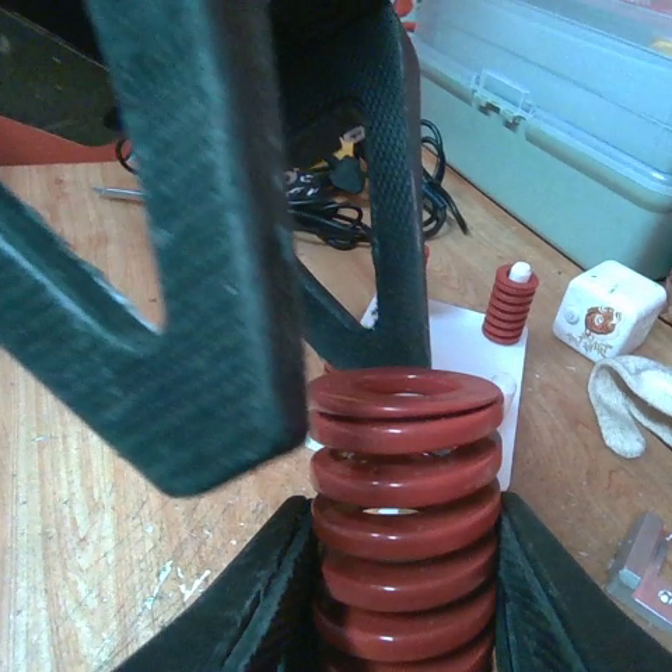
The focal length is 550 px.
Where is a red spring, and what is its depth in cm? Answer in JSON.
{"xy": [403, 469], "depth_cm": 7.0}
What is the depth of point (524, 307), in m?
0.377
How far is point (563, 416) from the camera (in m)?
0.369
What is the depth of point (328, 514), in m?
0.072
